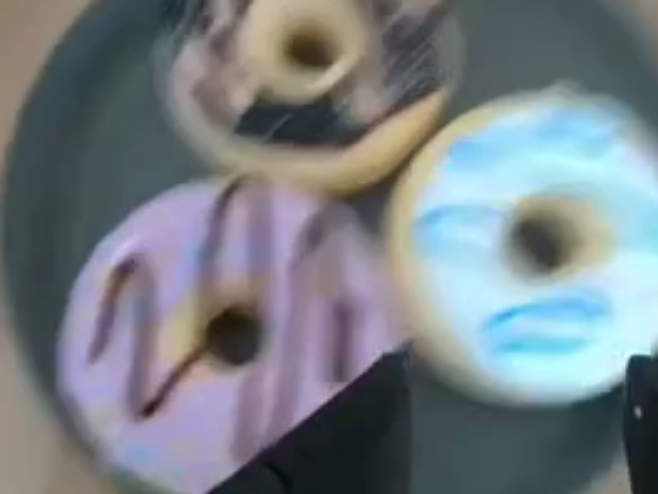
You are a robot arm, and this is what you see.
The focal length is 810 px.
**Question:** How much farther from the viewer is the point at (93, 187) than the point at (458, 269)? Report lengths in m.
**Answer:** 0.047 m

**Question:** How long would a straight line from the point at (495, 366) to the point at (458, 269) be? Report lengths in m.
**Answer:** 0.026 m

**Question:** Find the distance between the point at (247, 152) and the camera. Report lengths in m.
**Answer:** 0.219 m

**Question:** Estimate how far from the lens the point at (314, 179) is. Report lengths in m.
**Answer:** 0.218 m

**Question:** depth from camera for the point at (420, 458)
Report lengths in m.
**Answer:** 0.217 m

**Question:** Tell me the distance from the camera to the point at (495, 366). Report lengths in m.
**Answer:** 0.195 m

**Question:** Looking at this photo, what's the depth of the point at (430, 475)? Report lengths in m.
**Answer:** 0.215 m

